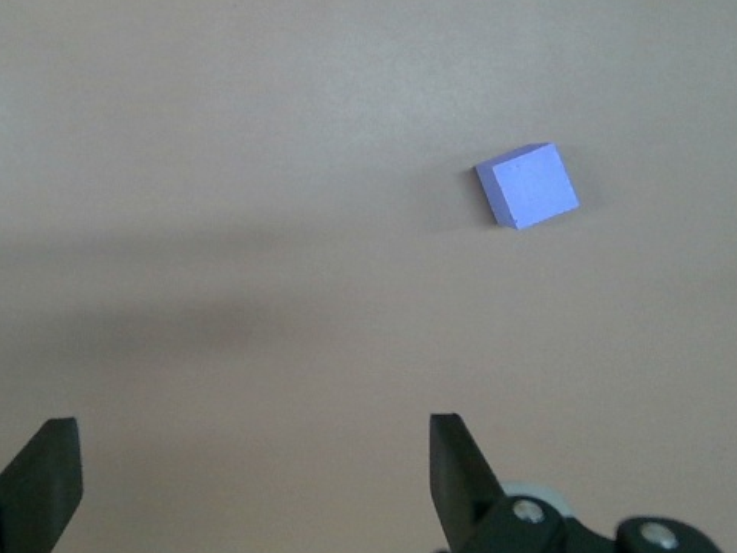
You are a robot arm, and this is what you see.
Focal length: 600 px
Aiming the tool tip at the light blue block at <527, 185> without moving forward requires 21 centimetres right and 4 centimetres up.
The light blue block at <527, 185> lies ahead of the gripper tips, along the gripper axis, by 36 centimetres.
